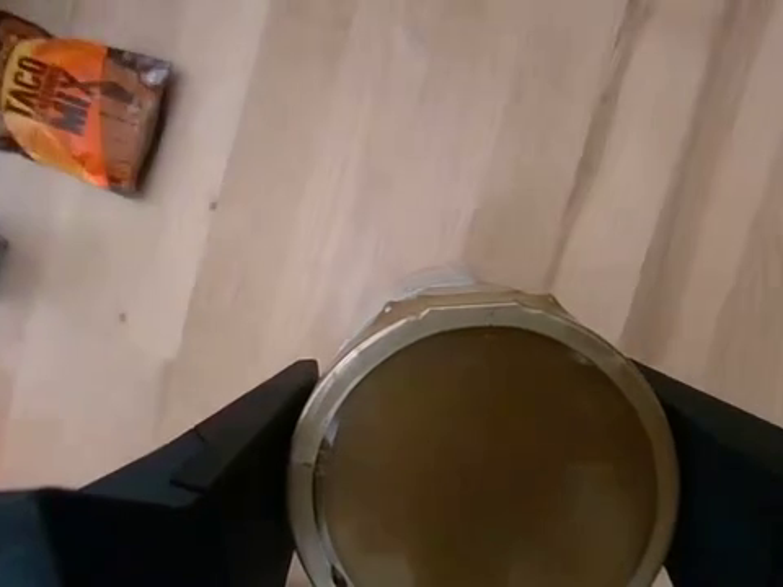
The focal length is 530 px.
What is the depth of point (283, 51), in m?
0.291
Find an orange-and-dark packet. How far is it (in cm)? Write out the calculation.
Position in the image: (57, 97)
Edges: (40, 162), (78, 41)
Size in the image = √((78 - 40)² + (162 - 41)²) = 127 px
Real size ≈ 7.1 cm
Distance from the camera = focal length · real size / size in the image = 530 · 7.1 / 127 = 29.6 cm
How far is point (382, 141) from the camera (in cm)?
28.7
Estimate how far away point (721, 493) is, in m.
0.070
